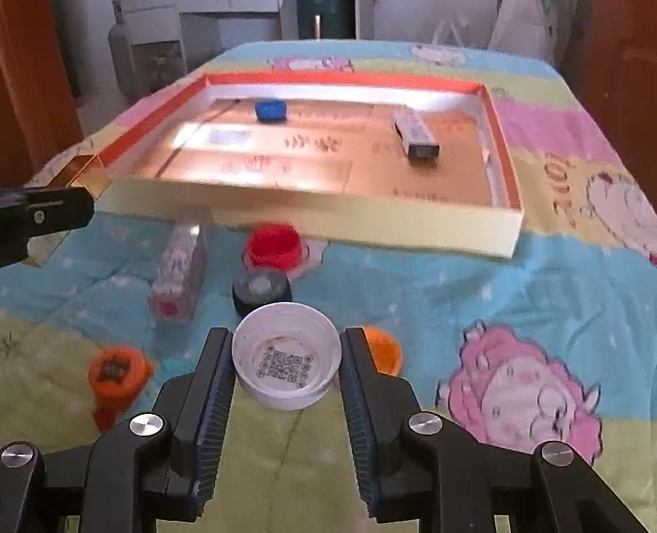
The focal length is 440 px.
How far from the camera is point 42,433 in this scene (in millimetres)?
159

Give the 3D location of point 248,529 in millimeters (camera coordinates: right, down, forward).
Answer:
(-26, 96, 137)

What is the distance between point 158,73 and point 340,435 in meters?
2.256

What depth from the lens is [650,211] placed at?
277 mm

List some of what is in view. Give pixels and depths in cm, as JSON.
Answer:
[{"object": "white cap", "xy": [286, 366], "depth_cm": 12.1}]

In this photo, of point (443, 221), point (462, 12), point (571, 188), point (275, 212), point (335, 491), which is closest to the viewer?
point (335, 491)

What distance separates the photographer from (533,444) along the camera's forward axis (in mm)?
157

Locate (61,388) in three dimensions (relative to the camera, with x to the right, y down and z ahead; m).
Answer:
(-0.128, 0.063, 0.179)

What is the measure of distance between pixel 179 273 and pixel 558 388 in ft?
0.638

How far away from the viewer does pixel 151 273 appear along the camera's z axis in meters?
0.243

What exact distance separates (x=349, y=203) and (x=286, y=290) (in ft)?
0.203

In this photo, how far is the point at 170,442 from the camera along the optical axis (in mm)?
77

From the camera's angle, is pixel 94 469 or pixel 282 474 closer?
pixel 94 469

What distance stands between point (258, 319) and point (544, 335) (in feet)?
0.490

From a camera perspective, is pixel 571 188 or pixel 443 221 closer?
pixel 443 221

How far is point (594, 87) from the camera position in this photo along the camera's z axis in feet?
2.867

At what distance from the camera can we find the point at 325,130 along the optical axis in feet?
1.200

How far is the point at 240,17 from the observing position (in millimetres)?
1863
